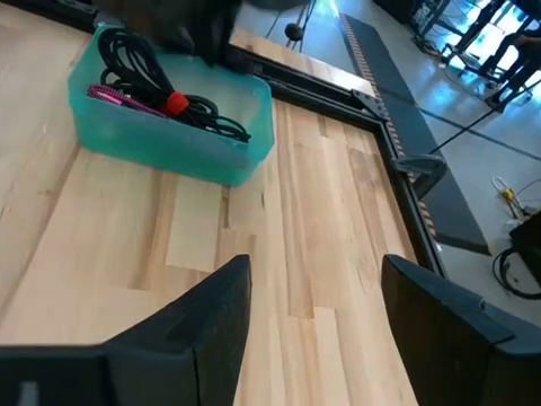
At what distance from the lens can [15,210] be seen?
291 millimetres

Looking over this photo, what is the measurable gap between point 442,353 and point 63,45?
50.1cm

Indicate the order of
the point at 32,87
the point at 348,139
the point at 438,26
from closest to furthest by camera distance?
1. the point at 32,87
2. the point at 348,139
3. the point at 438,26

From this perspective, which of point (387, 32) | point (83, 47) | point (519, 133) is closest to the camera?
point (83, 47)

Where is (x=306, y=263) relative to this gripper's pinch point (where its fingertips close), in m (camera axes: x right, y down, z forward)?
(0.021, 0.042, 0.262)

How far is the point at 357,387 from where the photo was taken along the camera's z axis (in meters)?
0.306

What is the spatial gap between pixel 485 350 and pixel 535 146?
4.702 m

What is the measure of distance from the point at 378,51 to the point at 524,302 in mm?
2684

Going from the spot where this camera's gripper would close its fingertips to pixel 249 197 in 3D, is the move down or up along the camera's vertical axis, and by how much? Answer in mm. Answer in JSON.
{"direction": "up", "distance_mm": 25}

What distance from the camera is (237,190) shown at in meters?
0.398

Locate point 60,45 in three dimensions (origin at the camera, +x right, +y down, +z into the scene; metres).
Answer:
(-0.242, -0.182, 0.431)

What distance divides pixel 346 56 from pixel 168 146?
3207mm

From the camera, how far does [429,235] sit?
0.462 metres

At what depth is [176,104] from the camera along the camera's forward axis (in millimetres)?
384

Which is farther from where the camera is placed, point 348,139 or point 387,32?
point 387,32

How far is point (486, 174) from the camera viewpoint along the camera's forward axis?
9.305 feet

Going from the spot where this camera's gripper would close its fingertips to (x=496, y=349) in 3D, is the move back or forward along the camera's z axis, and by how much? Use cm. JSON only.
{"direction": "back", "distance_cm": 5.2}

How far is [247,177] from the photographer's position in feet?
1.274

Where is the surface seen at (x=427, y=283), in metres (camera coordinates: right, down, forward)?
(0.036, 0.018, 0.081)

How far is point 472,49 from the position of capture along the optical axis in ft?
14.660

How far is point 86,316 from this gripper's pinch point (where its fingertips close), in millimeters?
220

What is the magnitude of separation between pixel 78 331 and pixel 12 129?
20.0cm

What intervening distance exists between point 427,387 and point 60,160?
0.349m

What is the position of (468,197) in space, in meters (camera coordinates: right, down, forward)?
(1.389, -0.035, 2.478)

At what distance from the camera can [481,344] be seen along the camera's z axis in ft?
0.195

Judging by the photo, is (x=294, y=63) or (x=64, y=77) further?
(x=294, y=63)

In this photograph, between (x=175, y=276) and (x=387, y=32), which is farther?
(x=387, y=32)
